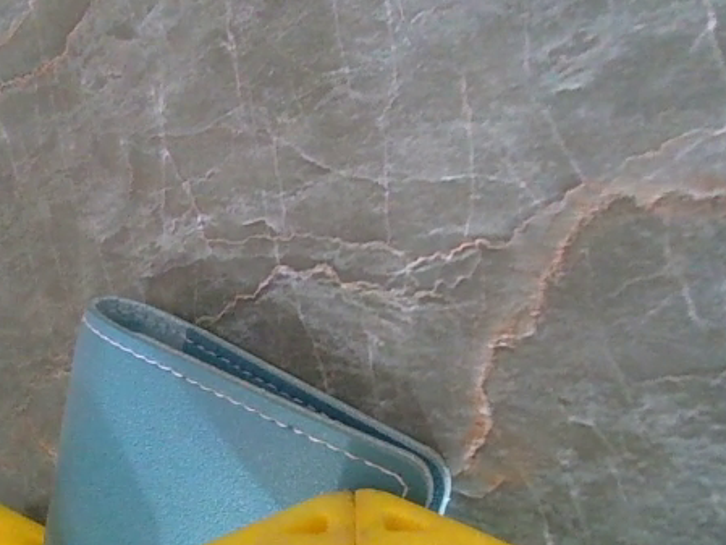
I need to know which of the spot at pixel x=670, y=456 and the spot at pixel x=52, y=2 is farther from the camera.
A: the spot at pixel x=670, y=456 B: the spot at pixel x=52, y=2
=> B
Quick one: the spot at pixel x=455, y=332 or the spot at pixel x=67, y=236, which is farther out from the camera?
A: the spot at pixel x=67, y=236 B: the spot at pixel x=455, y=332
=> A
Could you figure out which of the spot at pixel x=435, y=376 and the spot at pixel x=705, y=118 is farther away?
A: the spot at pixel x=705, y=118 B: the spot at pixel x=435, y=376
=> B
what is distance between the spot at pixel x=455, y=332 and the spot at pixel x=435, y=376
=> 0.008 m
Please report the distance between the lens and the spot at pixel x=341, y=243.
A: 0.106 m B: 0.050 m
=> A
